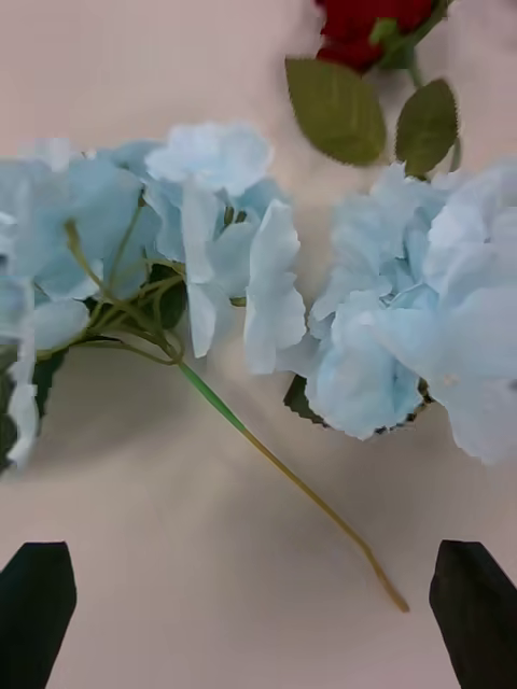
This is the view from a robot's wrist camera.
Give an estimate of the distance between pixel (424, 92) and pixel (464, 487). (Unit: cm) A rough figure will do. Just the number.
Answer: 23
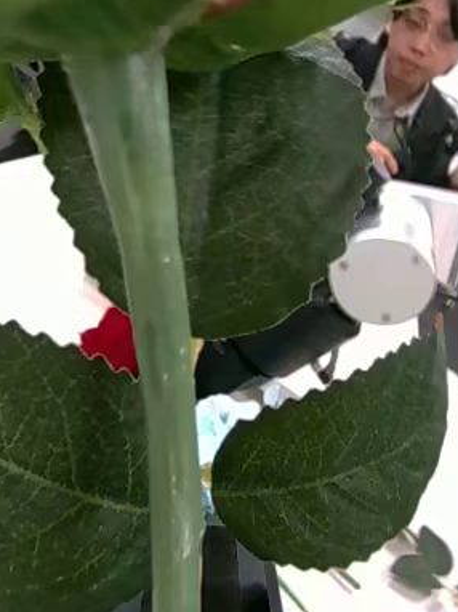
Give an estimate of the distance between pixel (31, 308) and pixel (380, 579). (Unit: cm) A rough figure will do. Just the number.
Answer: 39
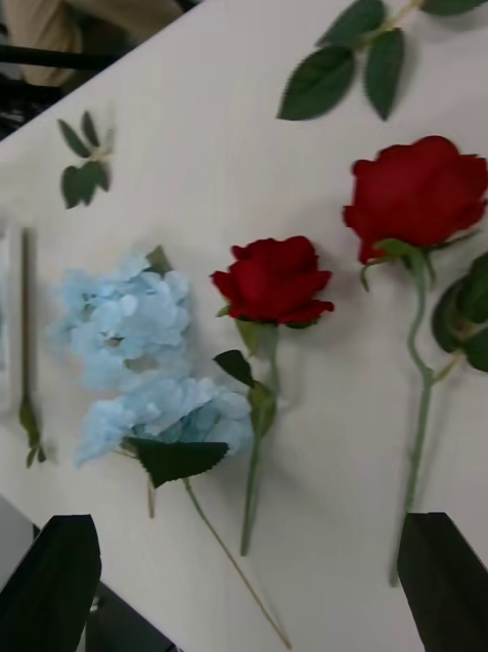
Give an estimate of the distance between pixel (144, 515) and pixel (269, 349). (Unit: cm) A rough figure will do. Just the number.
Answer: 30
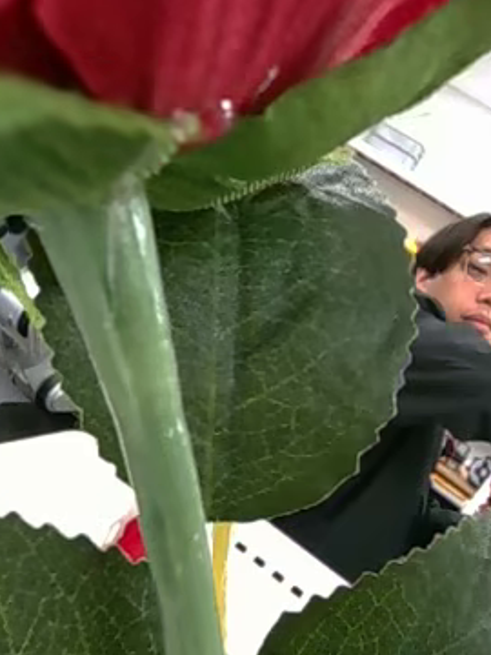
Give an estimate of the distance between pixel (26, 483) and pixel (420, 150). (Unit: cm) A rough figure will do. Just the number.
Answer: 567
